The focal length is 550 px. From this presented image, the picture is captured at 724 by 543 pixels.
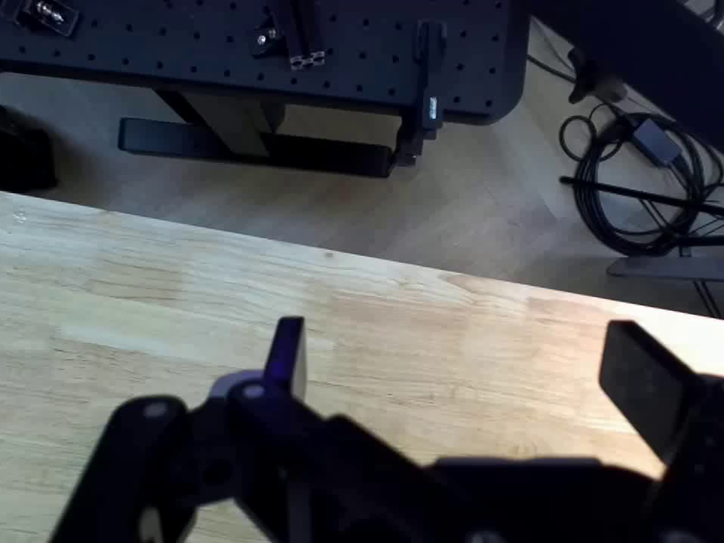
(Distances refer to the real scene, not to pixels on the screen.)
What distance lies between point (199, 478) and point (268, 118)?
3.246 feet

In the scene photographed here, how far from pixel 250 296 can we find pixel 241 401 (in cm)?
47.8

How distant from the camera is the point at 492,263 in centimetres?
136.3

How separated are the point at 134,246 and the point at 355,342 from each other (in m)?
0.251

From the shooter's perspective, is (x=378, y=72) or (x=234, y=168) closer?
(x=378, y=72)

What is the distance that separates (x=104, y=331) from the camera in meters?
0.570

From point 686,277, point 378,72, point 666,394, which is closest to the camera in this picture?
point 666,394

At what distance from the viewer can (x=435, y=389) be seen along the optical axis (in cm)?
59.3

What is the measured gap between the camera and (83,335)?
1.864 ft

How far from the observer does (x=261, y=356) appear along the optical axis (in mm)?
580

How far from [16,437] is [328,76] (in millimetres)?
490

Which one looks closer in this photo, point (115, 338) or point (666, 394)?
point (666, 394)

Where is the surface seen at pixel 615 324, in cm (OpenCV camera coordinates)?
(7.1, 1.5, 15.7)

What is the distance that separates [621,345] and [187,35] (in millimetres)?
547

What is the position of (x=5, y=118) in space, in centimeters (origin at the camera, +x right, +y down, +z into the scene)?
(-72.4, -31.2, 111.7)

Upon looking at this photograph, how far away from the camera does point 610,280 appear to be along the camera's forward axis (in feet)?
4.527

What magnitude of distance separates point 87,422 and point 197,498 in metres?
0.529

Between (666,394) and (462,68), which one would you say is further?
(462,68)

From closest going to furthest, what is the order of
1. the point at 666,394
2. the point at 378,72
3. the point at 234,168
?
1. the point at 666,394
2. the point at 378,72
3. the point at 234,168

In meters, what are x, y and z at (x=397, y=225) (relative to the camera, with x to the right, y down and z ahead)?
(0.087, -0.111, 1.351)

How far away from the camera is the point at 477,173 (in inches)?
53.57

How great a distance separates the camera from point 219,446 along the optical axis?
11.1cm

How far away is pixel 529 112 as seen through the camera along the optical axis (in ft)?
4.485
